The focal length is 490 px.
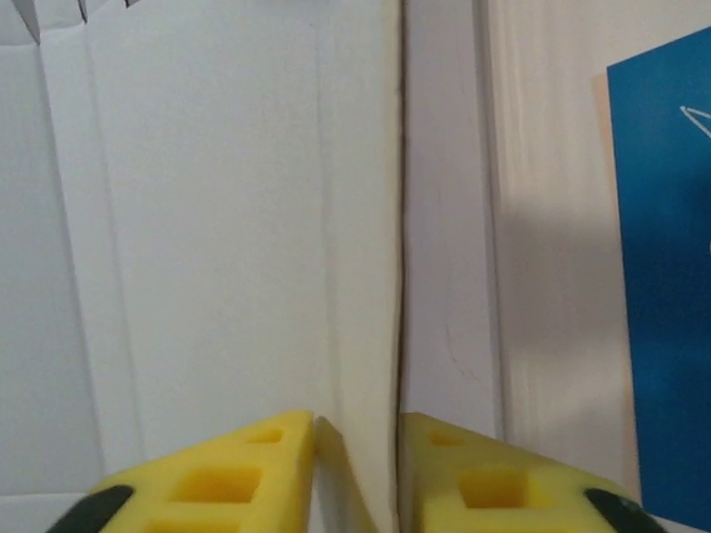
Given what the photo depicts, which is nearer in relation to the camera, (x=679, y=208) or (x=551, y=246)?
(x=679, y=208)

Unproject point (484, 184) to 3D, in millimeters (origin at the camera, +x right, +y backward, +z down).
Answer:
(147, -560, -93)

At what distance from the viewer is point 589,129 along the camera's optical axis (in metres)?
0.488

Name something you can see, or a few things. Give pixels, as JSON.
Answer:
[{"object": "standing panel", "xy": [202, 232]}]

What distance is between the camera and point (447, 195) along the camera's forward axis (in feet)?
1.680

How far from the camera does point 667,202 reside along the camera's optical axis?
17.06 inches

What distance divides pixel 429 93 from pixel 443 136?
4.6 cm

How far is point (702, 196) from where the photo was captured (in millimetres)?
412

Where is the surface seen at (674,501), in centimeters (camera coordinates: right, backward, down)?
(27.3, -42.5, 20.1)

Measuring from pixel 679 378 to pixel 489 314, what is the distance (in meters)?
0.182

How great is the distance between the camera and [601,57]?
0.481m

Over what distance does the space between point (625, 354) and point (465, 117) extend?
29.0 centimetres

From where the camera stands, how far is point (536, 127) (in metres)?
0.535

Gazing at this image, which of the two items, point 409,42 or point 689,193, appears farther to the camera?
point 409,42

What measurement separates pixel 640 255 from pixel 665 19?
0.697 ft

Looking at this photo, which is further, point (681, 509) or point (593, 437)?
point (593, 437)

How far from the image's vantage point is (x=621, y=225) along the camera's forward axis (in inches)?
18.28

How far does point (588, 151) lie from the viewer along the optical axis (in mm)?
489
